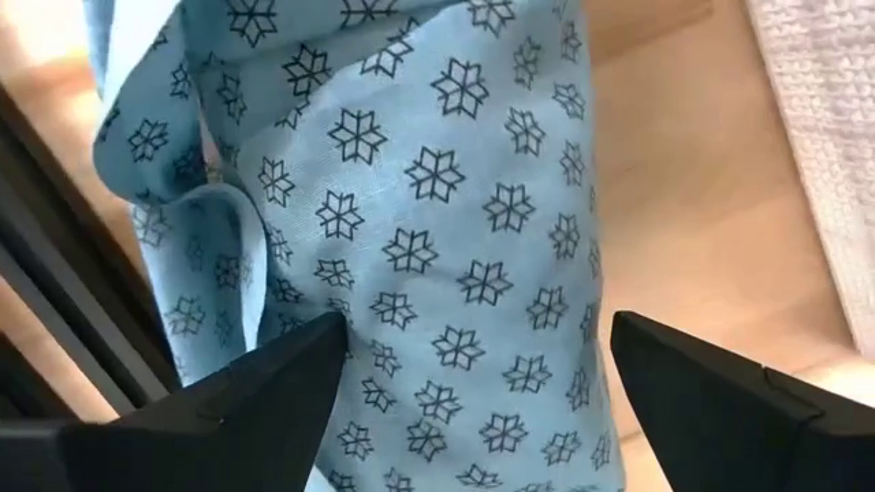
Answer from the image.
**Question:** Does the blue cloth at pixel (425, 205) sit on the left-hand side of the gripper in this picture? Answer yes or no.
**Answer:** Yes

